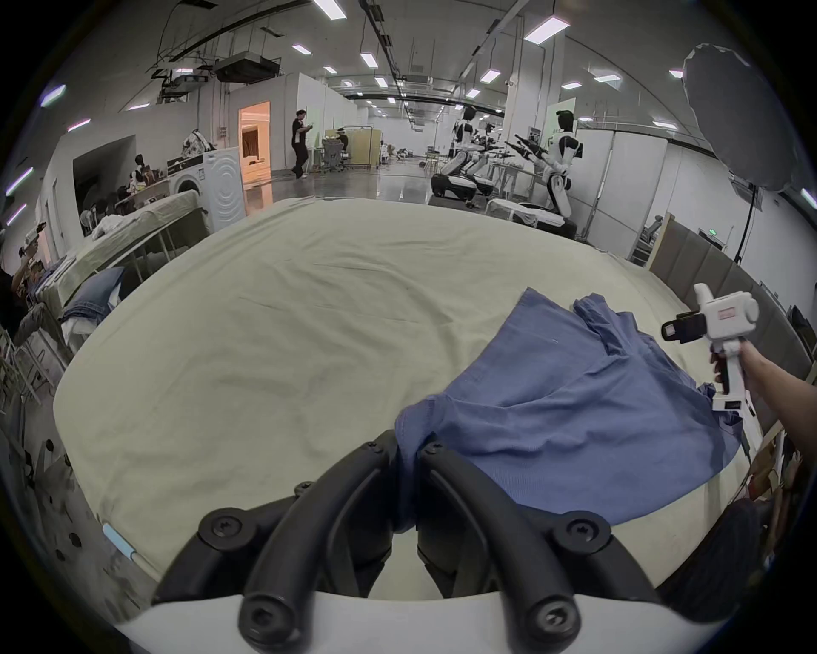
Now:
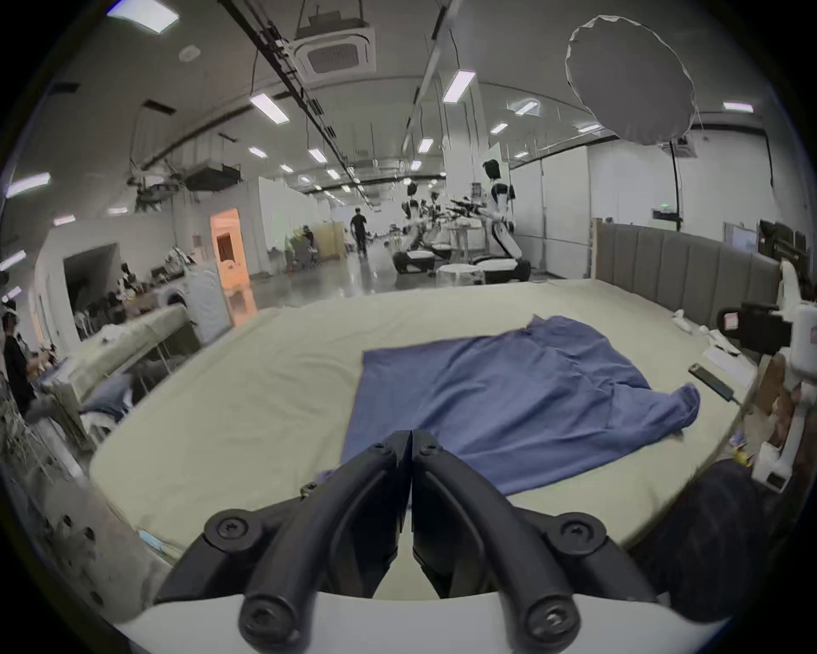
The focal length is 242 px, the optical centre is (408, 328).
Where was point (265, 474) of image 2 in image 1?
[286, 459]
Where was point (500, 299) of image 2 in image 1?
[570, 254]
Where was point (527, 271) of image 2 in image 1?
[572, 234]
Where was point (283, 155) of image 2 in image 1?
[330, 56]
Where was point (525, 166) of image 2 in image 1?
[593, 131]
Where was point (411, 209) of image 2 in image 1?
[463, 133]
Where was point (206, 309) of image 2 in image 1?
[220, 198]
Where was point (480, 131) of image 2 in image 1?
[553, 81]
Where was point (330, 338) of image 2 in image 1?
[379, 241]
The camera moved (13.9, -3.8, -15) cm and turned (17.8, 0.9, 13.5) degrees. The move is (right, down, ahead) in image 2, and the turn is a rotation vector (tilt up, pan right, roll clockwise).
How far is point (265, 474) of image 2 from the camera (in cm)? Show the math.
Same point in image 1: (286, 459)
Lens distortion: too large to triangulate
Depth by eye ~ 27.0 cm
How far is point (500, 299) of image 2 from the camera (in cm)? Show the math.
Same point in image 1: (570, 254)
Lens distortion: too large to triangulate
Depth by eye ~ 93.5 cm
